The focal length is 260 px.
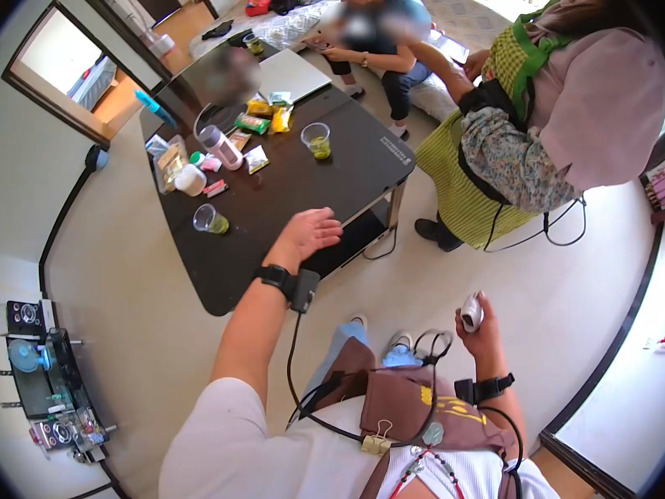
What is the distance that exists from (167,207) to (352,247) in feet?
2.723

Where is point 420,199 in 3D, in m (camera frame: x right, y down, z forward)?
(0.459, -0.258, 1.253)

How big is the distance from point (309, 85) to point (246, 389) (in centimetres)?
89.8

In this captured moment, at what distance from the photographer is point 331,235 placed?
1.726 ft

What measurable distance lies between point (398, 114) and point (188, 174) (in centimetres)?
92.3

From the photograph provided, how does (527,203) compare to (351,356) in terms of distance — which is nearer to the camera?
(527,203)

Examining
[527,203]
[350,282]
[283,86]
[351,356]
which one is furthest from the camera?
[350,282]

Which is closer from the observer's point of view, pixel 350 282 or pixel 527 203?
pixel 527 203

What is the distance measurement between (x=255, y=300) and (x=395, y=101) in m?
1.031

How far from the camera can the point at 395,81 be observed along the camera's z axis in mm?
887

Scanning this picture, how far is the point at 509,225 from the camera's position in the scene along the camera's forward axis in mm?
495

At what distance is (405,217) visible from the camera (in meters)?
1.256

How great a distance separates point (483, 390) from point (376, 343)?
0.798 m

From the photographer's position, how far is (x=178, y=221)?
0.766 meters

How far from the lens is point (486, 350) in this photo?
0.358m

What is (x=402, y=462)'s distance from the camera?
0.165 meters

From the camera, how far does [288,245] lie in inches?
16.99

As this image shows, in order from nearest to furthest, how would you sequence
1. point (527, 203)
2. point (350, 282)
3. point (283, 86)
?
point (527, 203) < point (283, 86) < point (350, 282)

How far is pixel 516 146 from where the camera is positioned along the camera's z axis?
25.3 centimetres

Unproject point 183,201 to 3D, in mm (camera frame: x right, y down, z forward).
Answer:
(-523, -168, 775)

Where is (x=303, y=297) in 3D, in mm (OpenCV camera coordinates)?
(-46, 76, 397)

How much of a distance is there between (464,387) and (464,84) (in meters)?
0.504
